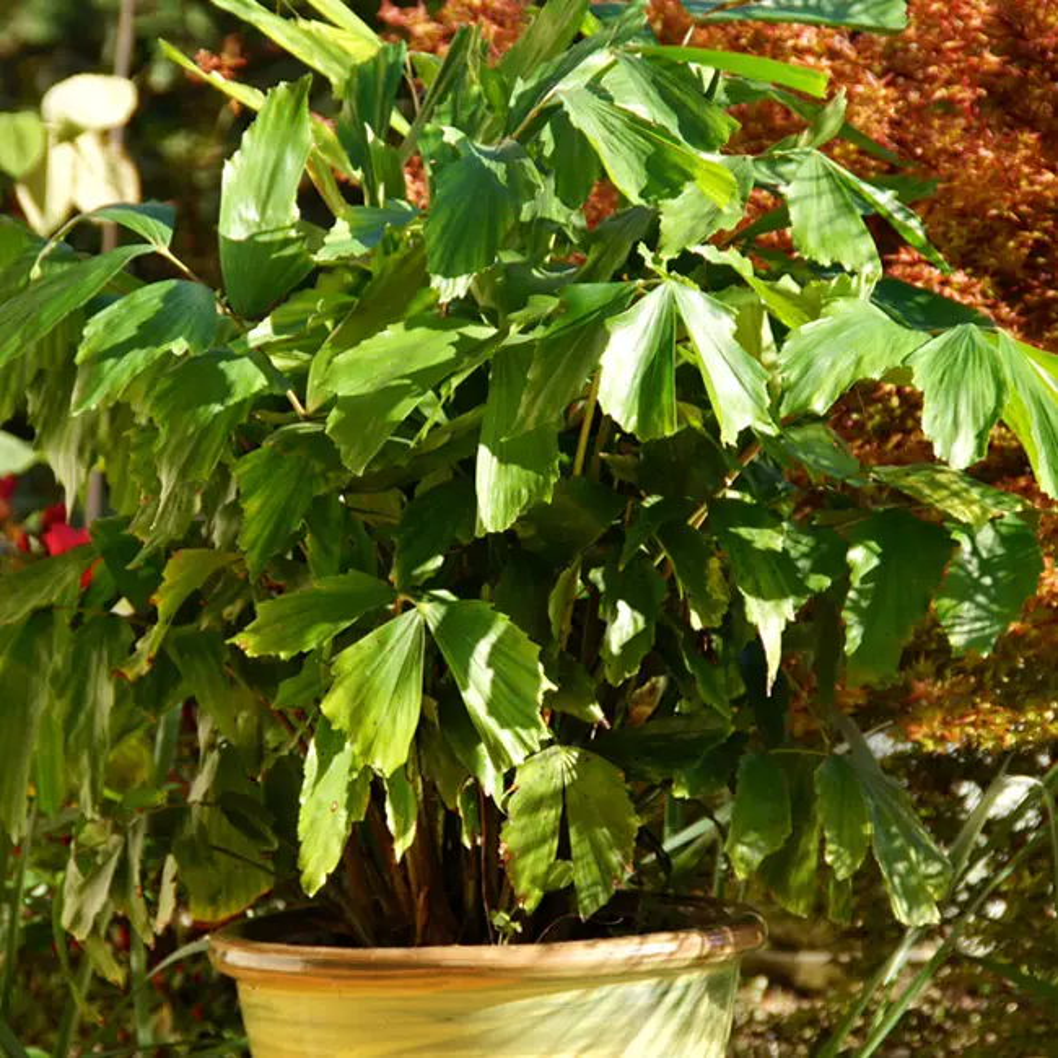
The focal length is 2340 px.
In the depth comparison of the sunlit leaf @ (266, 204) and the red flower @ (62, 536), the closer one is the sunlit leaf.
The overall length of the sunlit leaf @ (266, 204) works out to sixteen centimetres.
The true length of the glazed ceramic planter, not its pixel size, is thirty-four centimetres.
The real-world length of the pot rim comes to approximately thirty-eight centimetres.
The glazed ceramic planter has a depth from the camera of one hundred fifty-nine centimetres.
